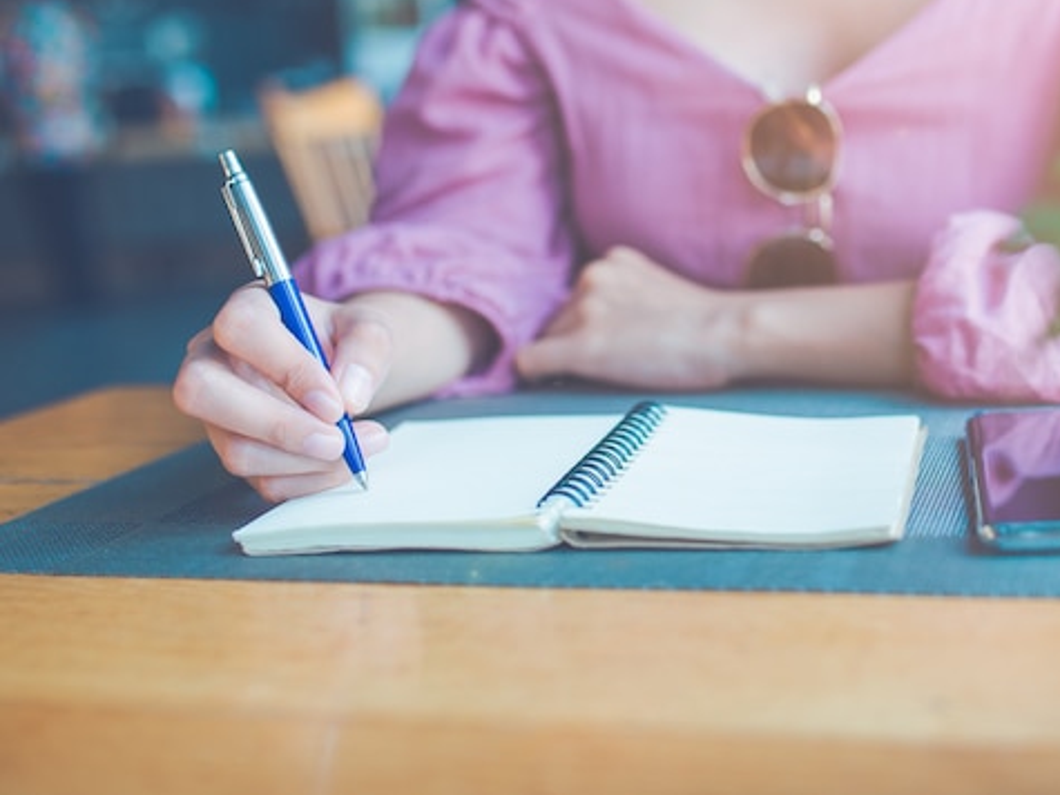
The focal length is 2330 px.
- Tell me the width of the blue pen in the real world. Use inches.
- 0.4 inches
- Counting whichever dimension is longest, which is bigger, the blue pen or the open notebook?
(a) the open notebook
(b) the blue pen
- a
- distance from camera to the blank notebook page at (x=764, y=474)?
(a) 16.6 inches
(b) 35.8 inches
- b
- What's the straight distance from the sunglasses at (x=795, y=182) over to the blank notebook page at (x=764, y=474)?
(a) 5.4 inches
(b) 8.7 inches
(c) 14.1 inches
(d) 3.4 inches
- c
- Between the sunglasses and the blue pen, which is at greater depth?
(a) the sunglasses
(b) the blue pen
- a
